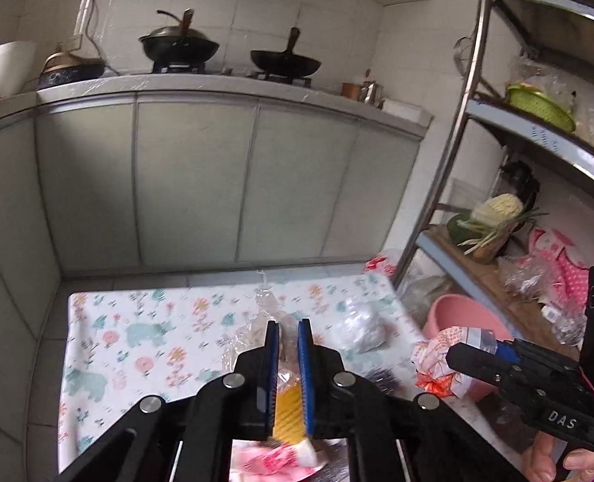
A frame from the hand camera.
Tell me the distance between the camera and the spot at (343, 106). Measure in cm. 88.7
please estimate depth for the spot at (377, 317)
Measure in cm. 33.4
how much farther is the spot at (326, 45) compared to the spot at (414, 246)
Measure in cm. 49.9
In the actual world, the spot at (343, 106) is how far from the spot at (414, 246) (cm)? 55.4
